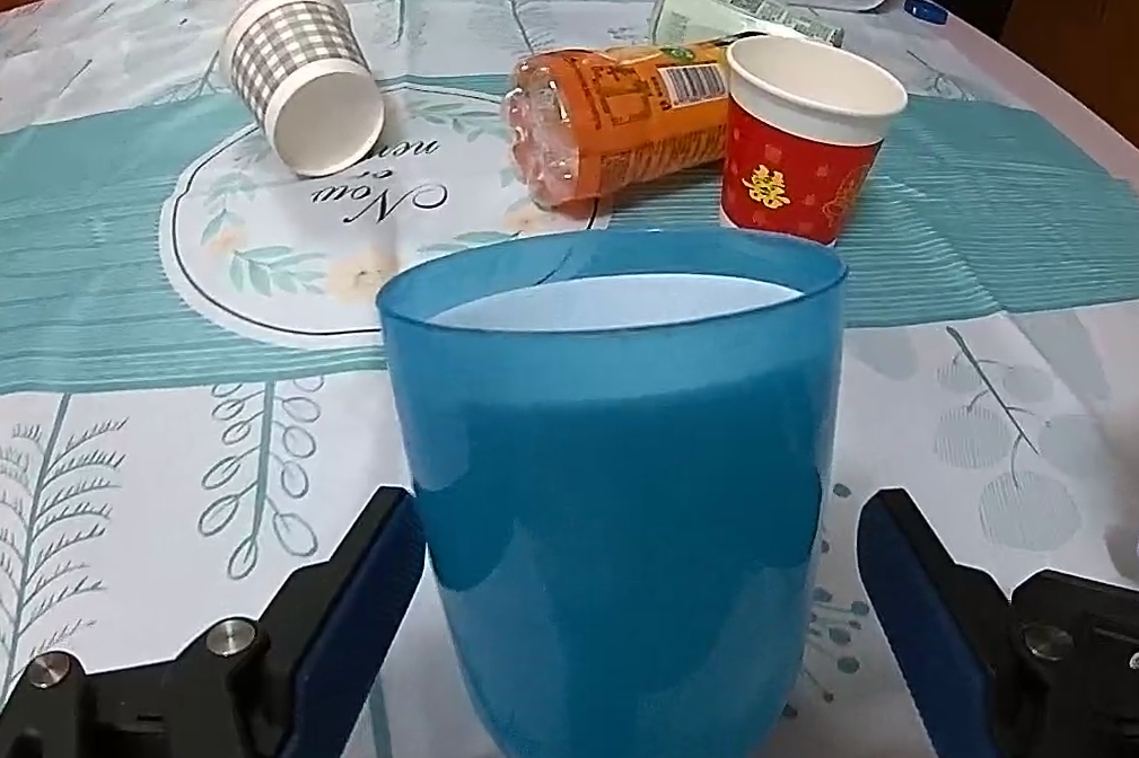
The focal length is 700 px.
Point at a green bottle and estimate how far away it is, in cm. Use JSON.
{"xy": [737, 5], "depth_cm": 36.1}
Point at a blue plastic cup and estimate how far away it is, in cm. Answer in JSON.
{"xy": [621, 514], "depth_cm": 8.6}
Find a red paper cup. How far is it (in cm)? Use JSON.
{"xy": [802, 142], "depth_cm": 23.4}
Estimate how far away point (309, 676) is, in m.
0.069
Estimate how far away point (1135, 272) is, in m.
0.326
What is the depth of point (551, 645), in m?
0.094
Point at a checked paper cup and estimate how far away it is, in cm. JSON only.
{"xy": [297, 78], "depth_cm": 24.7}
